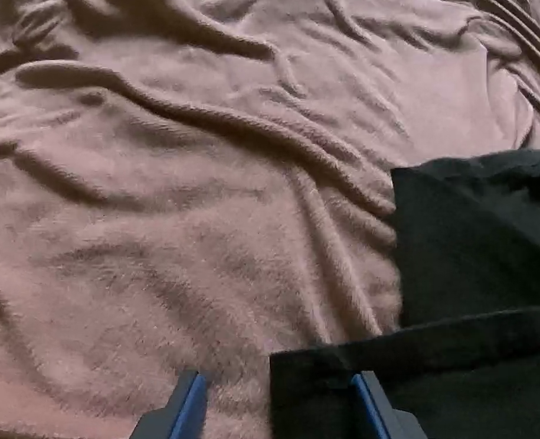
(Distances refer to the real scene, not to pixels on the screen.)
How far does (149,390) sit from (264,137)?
114 mm

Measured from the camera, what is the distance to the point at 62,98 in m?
0.182

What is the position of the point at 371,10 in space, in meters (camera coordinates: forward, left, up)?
(0.240, -0.076, 0.165)

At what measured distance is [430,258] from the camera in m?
0.127

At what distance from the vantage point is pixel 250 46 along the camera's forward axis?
0.669 ft

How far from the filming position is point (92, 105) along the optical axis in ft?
0.576

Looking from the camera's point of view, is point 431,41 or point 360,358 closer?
point 360,358

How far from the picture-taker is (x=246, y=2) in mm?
233

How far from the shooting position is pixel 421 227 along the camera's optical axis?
13.4 centimetres

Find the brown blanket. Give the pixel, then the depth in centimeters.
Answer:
(125, 171), 15.0 centimeters

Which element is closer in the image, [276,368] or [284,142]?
[276,368]

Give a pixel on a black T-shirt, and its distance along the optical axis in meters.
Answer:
[538,230], 0.139 meters

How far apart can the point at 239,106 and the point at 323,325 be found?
0.113 meters

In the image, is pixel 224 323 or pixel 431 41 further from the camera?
pixel 431 41

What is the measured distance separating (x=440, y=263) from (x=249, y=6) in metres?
0.217

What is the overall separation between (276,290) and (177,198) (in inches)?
2.16

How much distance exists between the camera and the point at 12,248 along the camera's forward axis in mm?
128

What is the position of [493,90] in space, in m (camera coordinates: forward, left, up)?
(0.211, -0.155, 0.098)

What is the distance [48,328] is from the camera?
111mm
